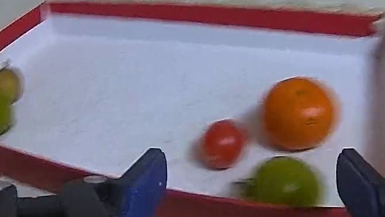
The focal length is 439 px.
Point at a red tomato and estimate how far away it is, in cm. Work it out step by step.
Location: (222, 144)
Endpoints: (207, 167), (236, 122)
Span in pixels = √((236 − 207)² + (167 − 122)²) = 54 px
Physical span ≈ 3.0 cm
Distance = focal length × physical span ÷ span in pixels = 439 × 3.0 ÷ 54 = 24.4 cm
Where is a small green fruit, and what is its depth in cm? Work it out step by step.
Location: (286, 181)
Endpoints: (247, 178), (324, 184)
Span in pixels = √((324 − 247)² + (184 − 178)²) = 77 px
Physical span ≈ 3.6 cm
Distance = focal length × physical span ÷ span in pixels = 439 × 3.6 ÷ 77 = 20.5 cm
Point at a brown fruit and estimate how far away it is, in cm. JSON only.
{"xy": [4, 82], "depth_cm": 28.8}
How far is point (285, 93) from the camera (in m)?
0.25
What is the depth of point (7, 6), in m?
0.50
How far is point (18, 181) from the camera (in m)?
0.23
